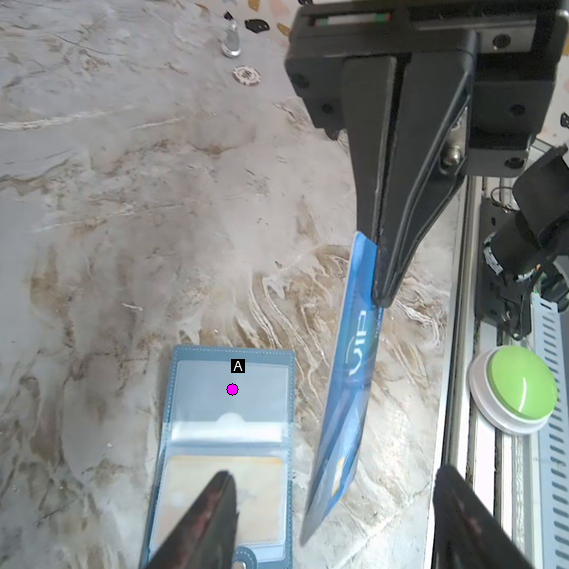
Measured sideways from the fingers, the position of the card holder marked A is 9 cm to the left.
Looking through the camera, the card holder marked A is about 32 cm away.
